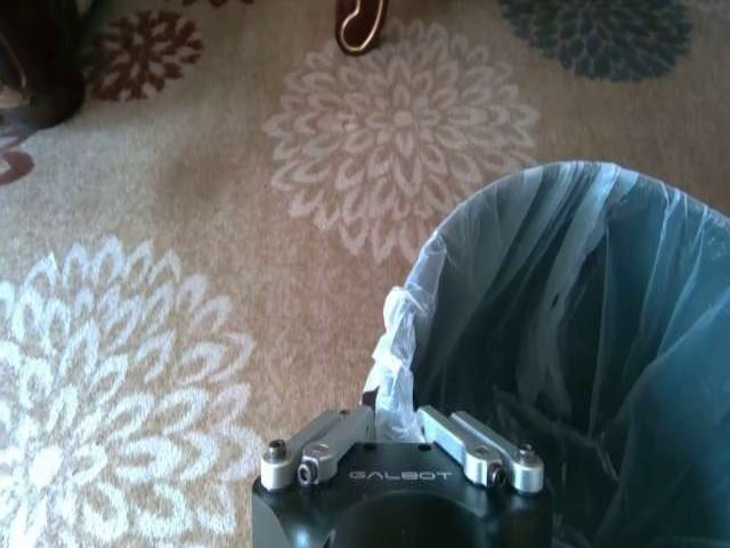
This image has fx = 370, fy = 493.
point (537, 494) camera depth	12 cm
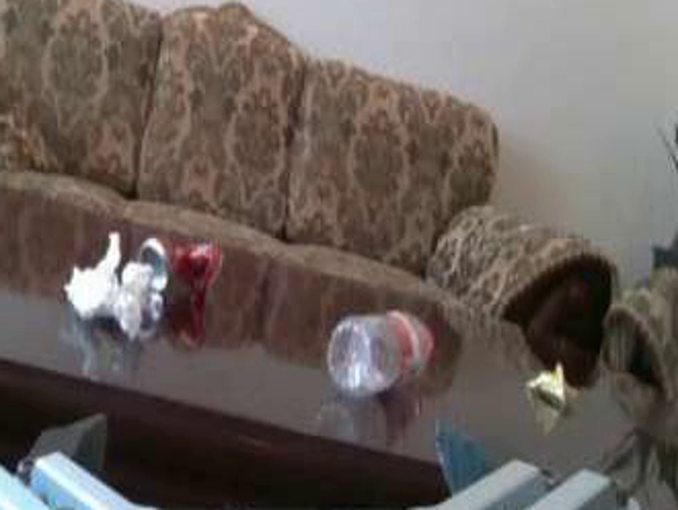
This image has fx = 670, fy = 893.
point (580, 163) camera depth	302 cm
